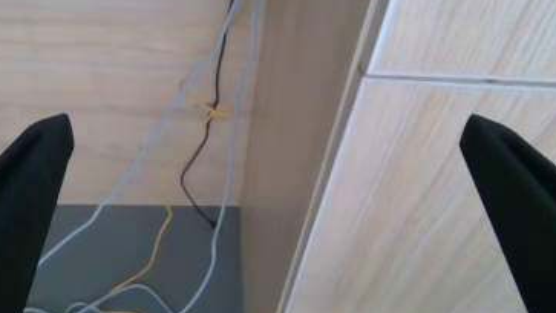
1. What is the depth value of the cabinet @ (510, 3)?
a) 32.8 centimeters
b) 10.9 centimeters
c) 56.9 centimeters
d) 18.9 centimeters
a
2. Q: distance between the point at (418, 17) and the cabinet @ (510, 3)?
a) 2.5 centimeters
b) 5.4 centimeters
b
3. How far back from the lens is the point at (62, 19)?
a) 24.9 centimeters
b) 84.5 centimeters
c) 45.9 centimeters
b
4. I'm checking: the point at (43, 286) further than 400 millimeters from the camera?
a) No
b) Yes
b
